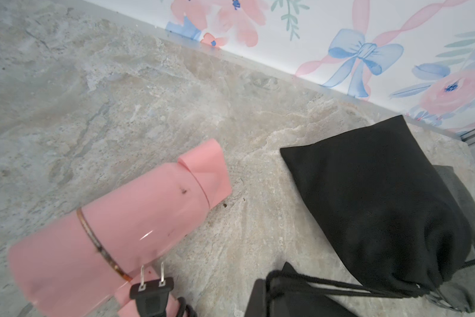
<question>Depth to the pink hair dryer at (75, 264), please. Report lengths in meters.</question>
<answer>The depth is 0.130 m.</answer>
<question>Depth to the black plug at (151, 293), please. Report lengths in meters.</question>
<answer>The depth is 0.140 m.</answer>
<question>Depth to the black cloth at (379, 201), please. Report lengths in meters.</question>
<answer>The depth is 0.235 m.</answer>
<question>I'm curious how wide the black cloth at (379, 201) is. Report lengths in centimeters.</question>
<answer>I'd put it at 16.0 cm.</answer>
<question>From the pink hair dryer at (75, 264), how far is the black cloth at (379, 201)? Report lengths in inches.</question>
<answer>Around 11.0 in, point to point.</answer>
